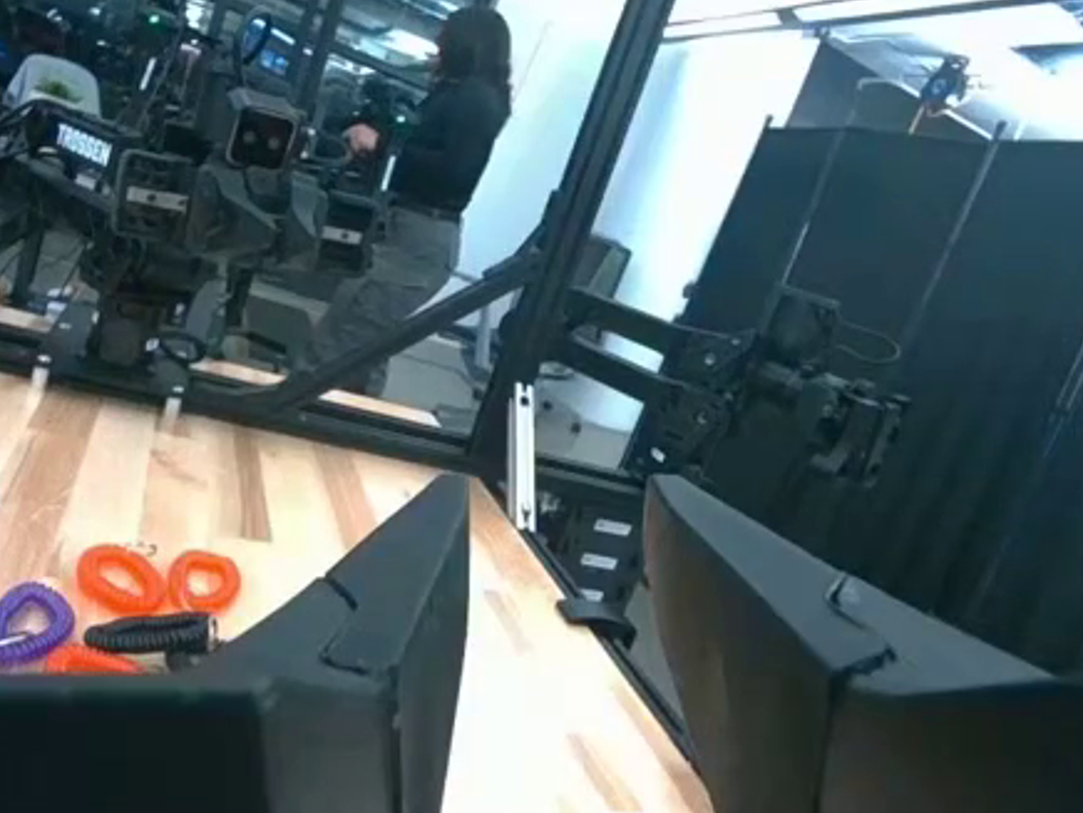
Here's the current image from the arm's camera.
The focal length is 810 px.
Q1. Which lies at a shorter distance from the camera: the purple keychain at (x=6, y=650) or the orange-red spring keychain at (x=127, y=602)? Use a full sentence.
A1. Out of the purple keychain at (x=6, y=650) and the orange-red spring keychain at (x=127, y=602), closest to the camera is the purple keychain.

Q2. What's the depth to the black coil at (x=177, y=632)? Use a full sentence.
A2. The black coil at (x=177, y=632) appears at a camera distance of 41.5 cm.

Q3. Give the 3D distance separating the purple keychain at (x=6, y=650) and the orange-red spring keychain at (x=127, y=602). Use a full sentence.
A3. The 3D distance between the purple keychain at (x=6, y=650) and the orange-red spring keychain at (x=127, y=602) comes to 6.9 cm.

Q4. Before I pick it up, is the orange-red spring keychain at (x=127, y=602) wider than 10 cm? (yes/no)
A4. No.

